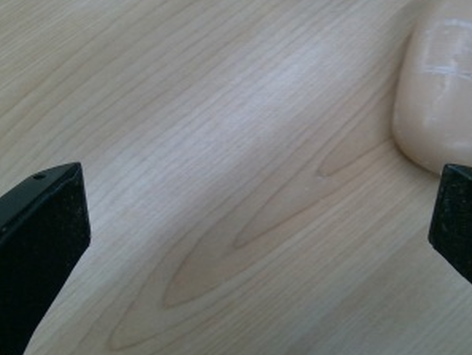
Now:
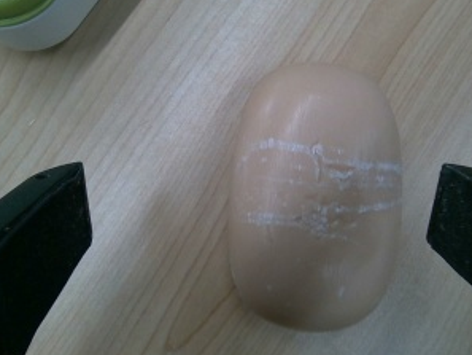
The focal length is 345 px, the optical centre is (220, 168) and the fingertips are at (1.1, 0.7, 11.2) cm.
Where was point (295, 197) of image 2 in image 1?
[468, 59]
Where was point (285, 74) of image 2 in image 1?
out of view
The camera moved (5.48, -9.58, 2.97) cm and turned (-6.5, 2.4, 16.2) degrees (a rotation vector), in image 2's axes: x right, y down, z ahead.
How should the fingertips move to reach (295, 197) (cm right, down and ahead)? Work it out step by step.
In image 1: (468, 59)
Lens distortion: small
With the camera's turn undone = (468, 59) rotated by (6.5, -2.4, -16.2) degrees = (413, -48)
Parallax in y = -48 - 197 = -245 px
Pixels from centre = -48 - 168 = -216 px
Depth = (focal length * move down - pixels from centre * move ahead) / parallax = (345 * (-9.58) - (-216) * 2.97) / (-245) = (-3305.1 - (-641.52)) / (-245) = -2663.58 / (-245) = 10.9 cm
Right of the camera = (x - centre x) * depth / focal length = (295 - 220) * 10.9 / 345 = 2.4 cm
Down from the camera = (y - centre y) * depth / focal length = (197 - 168) * 10.9 / 345 = 0.9 cm
From the fingertips = (right, down, depth) - fingertips = (2.4, 0.9, 10.9) - (1.1, 0.7, 11.2) = (1.3, 0.2, -0.3) cm
Would closing now pinch that exact spot? yes
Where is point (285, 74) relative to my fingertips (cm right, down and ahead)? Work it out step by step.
In image 1: out of view, so can't triangulate
Estimated depth ~ 12.0 cm
Right of the camera = (x - centre x) * depth / focal length = (285 - 220) * 12.0 / 345 = 2.3 cm
Down from the camera = (y - centre y) * depth / focal length = (74 - 168) * 12.0 / 345 = -3.3 cm
From the fingertips = (right, down, depth) - fingertips = (2.3, -3.3, 12.0) - (1.1, 0.7, 11.2) = (1.2, -4.0, 0.8) cm
Would closing now pinch that exact spot? no
